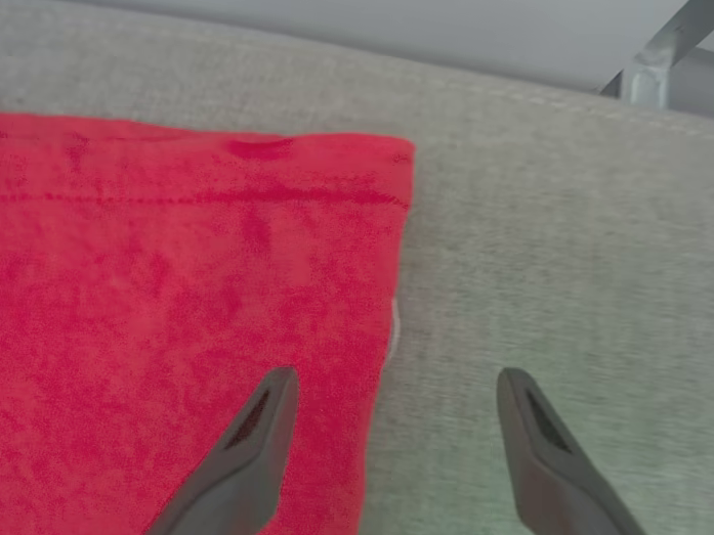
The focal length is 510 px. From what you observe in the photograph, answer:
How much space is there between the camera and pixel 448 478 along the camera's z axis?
12.3 centimetres

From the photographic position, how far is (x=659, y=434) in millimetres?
130

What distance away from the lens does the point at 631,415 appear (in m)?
0.130

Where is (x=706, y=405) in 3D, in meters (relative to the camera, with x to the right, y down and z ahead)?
(0.096, 0.038, 0.132)

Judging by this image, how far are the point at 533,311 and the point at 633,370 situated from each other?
3.2 cm

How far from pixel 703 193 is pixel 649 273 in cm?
3.6

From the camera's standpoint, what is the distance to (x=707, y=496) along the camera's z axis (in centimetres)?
12.6

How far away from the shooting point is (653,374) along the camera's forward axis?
0.134 meters

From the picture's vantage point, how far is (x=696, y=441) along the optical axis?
0.425 ft

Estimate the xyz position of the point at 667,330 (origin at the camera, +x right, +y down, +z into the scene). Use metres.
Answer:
(0.088, 0.018, 0.138)

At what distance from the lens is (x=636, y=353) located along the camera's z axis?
0.445ft

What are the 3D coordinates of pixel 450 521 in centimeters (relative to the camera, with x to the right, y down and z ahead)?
(2.3, 6.3, 12.1)

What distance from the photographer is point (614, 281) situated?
14.2 cm

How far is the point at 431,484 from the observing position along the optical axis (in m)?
0.123
